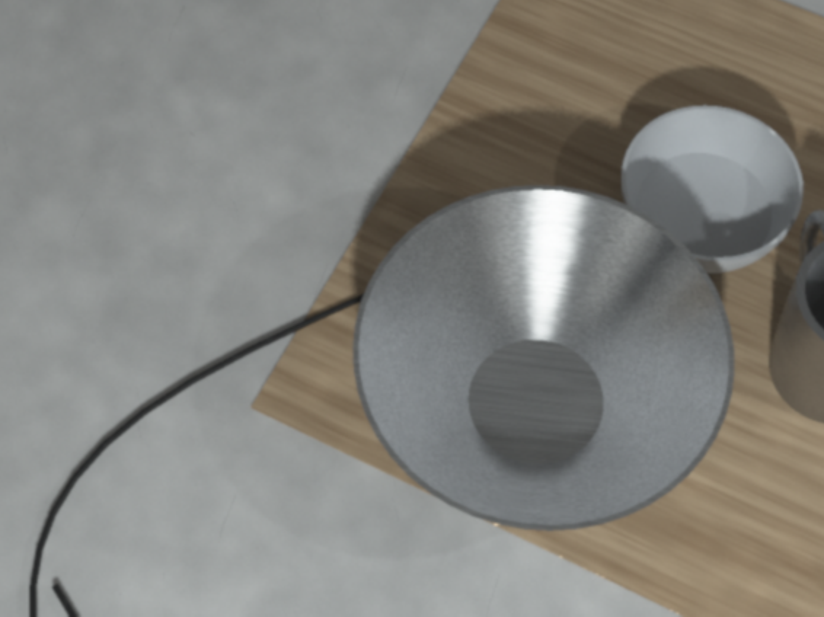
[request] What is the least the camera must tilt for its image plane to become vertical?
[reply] 63 degrees
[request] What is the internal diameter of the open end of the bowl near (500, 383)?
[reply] 0.208 m
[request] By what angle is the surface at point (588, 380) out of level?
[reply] 1 degree
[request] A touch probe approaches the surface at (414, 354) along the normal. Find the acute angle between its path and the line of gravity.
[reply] 48 degrees
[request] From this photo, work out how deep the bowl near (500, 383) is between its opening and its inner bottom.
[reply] 0.072 m
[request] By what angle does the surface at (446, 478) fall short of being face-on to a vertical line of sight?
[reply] 49 degrees
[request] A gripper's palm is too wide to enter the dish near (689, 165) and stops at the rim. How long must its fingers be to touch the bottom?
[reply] 0.035 m
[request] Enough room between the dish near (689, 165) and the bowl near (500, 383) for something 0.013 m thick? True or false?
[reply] true
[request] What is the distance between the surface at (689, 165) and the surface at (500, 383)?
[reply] 0.198 m
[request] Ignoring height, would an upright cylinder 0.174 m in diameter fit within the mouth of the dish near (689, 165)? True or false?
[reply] false
